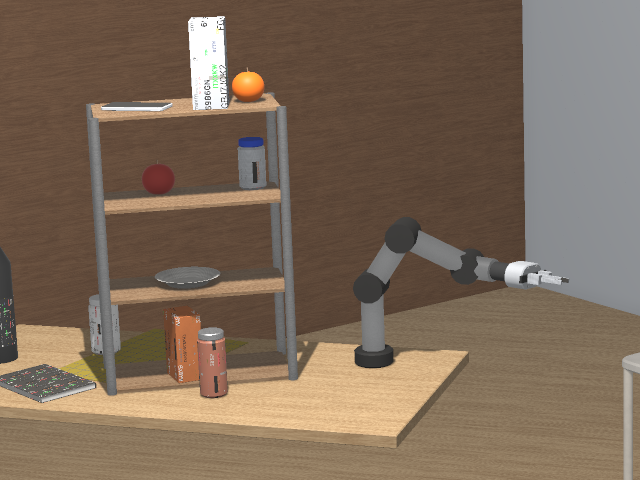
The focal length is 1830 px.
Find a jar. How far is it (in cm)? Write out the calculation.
Position in the image: (251, 163)
Edges: (252, 137), (252, 189)
Apparent size = 189 − 137 = 52 px
Actual size ≈ 11.7 cm
Depth = focal length × actual size / apparent size = 1830 × 11.7 / 52 = 411.8 cm
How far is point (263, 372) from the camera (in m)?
4.120
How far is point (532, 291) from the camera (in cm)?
790.0
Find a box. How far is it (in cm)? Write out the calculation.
Position in the image: (182, 343)
Edges: (181, 306), (185, 381)
Apparent size = √((185 − 181)² + (381 − 306)²) = 75 px
Actual size ≈ 16.8 cm
Depth = focal length × actual size / apparent size = 1830 × 16.8 / 75 = 409.9 cm
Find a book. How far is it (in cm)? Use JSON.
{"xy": [45, 383], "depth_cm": 408.9}
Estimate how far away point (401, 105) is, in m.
7.482
